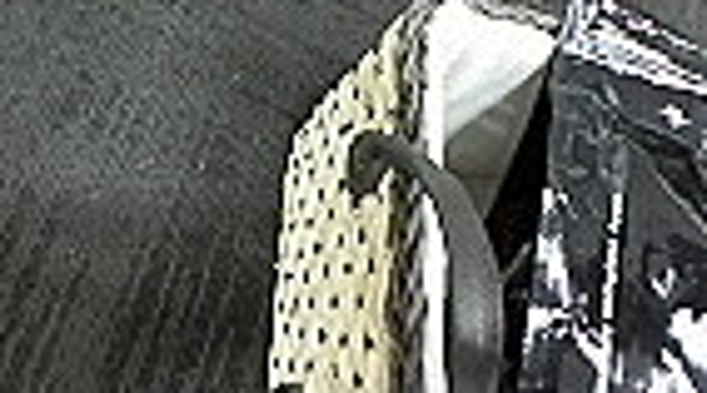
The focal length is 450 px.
- the small woven beige wicker basket at (336, 261) depth from viewpoint (cm): 22.6
- viewer distance to the spot at (2, 62) (cm): 27.6
- the small woven beige wicker basket at (336, 261)–the spot at (57, 216) distance (cm): 17.5
- the spot at (435, 12) range from camera (cm): 19.2
- camera range to the spot at (271, 276) (cm): 31.0
